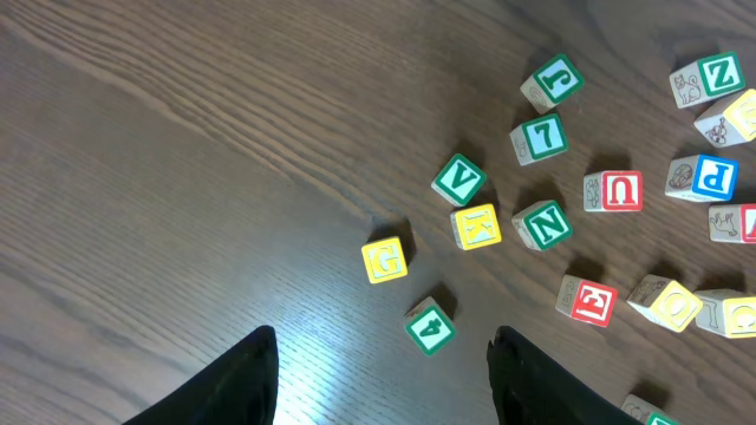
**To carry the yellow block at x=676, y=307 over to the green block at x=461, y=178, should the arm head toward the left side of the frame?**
Yes.

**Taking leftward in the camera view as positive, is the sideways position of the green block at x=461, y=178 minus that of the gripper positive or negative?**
Negative.

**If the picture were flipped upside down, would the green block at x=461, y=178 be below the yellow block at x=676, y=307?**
Yes.

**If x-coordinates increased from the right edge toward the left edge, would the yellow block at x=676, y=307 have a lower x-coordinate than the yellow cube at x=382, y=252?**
Yes.

